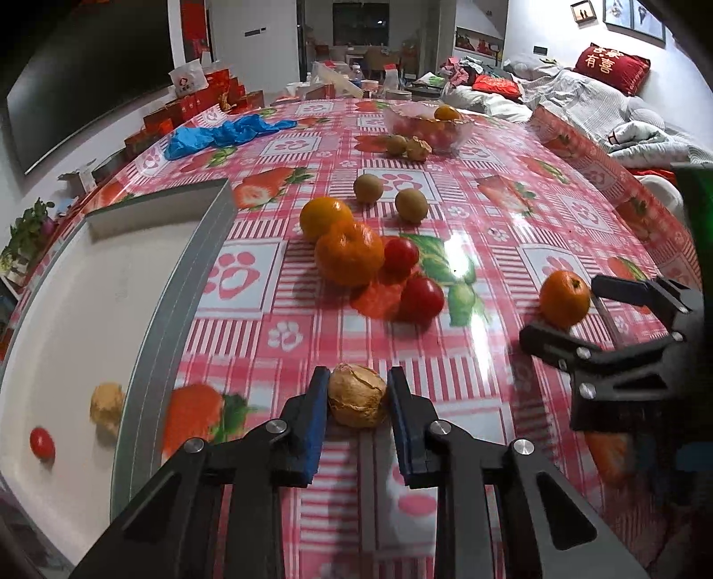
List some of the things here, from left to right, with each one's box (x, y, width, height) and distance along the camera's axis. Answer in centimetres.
red box: [165, 100, 19, 28]; 116.5 cm
red box: [179, 94, 18, 28]; 124.7 cm
red box: [193, 86, 25, 28]; 146.5 cm
red box: [228, 77, 18, 28]; 190.1 cm
small brown-green fruit: [353, 174, 30, 30]; 20.9 cm
clear plastic bowl: [383, 102, 92, 52]; 26.5 cm
red cherry tomato: [384, 238, 36, 38]; 16.3 cm
small brown-green fruit: [395, 188, 33, 37]; 19.4 cm
red cherry tomato: [400, 275, 45, 50]; 13.9 cm

